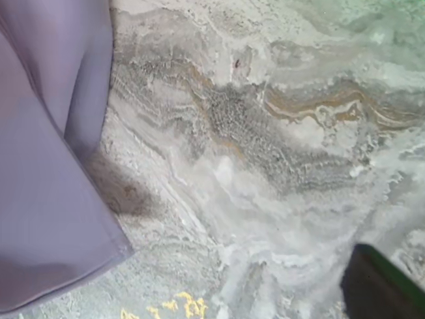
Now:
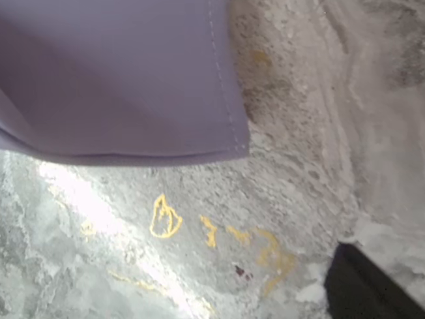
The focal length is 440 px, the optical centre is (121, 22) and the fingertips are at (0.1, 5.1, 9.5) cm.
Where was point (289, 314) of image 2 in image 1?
out of view
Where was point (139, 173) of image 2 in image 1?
[104, 303]
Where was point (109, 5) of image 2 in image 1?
[28, 211]
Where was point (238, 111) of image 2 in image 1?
[116, 229]
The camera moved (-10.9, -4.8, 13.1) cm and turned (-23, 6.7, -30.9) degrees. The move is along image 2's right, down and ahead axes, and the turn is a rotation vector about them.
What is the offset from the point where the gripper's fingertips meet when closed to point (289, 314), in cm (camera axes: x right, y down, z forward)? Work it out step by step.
Match in image 1: out of view, so can't triangulate
Depth ≈ 17.4 cm
Right of the camera ≈ 6.7 cm
Down from the camera ≈ 10.8 cm
From the fingertips = (right, down, depth) - fingertips = (6.7, 10.8, 17.4) - (0.1, 5.1, 9.5) = (6.6, 5.7, 7.9) cm
Between the fingers? no
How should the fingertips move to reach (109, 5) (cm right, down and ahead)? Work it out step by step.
Match in image 1: (28, 211)
Lens distortion: small
Corrected for the turn = (28, 211) rotated by (23, -6.7, 30.9) degrees = (-56, -50)
Parallax in x = -56 - 109 = -165 px
Pixels from centre = -56 - 121 = -177 px
Depth = (focal length * move right - pixels from centre * move ahead) / parallax = (440 * (-10.9) - (-177) * 13.1) / (-165) = (-4796 - (-2318.7)) / (-165) = -2477.3 / (-165) = 15.0 cm
Right of the camera = (x - centre x) * depth / focal length = (109 - 121) * 15.0 / 440 = -0.4 cm
Down from the camera = (y - centre y) * depth / focal length = (5 - 22) * 15.0 / 440 = -0.6 cm
From the fingertips = (right, down, depth) - fingertips = (-0.4, -0.6, 15.0) - (0.1, 5.1, 9.5) = (-0.5, -5.7, 5.5) cm
Between the fingers? no
